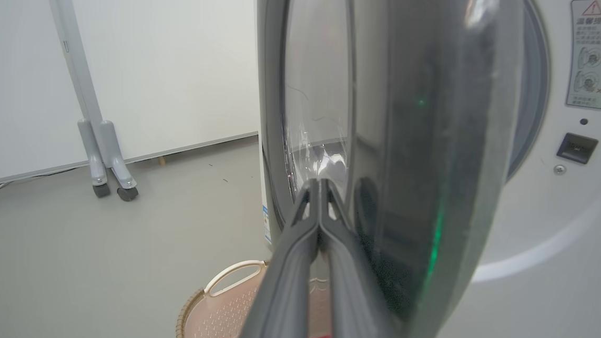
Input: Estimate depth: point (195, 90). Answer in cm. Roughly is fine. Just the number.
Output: 99
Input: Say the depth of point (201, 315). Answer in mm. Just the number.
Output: 422
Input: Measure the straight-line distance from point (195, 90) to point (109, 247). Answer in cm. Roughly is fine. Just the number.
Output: 60
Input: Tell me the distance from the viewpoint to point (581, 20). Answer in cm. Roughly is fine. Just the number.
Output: 16
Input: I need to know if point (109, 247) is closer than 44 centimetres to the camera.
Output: No.
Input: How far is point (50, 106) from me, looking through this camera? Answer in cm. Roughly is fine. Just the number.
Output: 81
